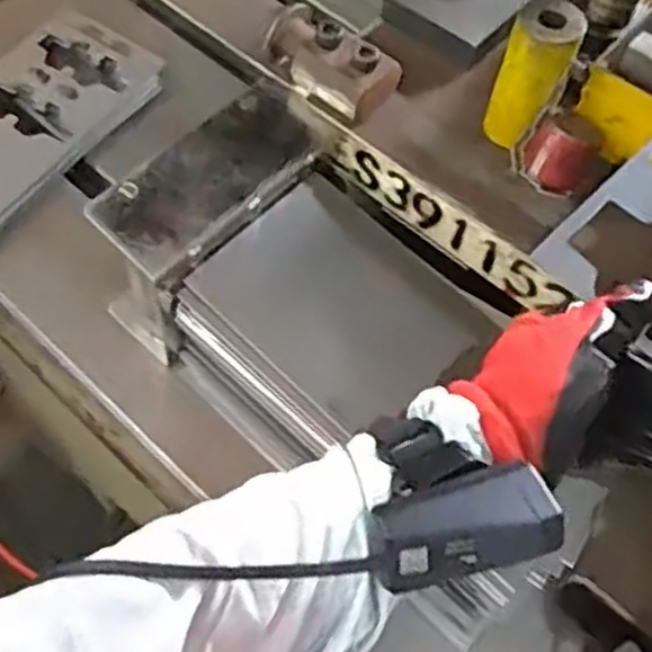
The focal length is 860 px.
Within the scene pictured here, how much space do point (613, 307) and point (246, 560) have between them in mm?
208

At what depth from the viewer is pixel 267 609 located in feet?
1.114

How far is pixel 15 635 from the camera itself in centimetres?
31.1

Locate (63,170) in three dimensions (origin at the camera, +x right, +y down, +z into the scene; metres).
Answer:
(-0.217, -0.131, 0.689)

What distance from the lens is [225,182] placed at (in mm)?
537

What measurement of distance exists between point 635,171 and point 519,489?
21.2 cm

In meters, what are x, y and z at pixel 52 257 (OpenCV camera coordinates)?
(-0.222, -0.058, 0.685)

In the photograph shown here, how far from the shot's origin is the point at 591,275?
1.481ft

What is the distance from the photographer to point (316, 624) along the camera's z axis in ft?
1.170

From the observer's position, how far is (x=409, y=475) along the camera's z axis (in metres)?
0.361

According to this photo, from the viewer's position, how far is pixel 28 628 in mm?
313

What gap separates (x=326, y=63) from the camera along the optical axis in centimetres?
55.0

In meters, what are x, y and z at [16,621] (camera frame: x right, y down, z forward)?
(-0.110, 0.103, 0.314)

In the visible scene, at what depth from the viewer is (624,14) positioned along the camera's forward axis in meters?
0.554

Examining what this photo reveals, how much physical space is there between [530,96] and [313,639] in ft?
1.105
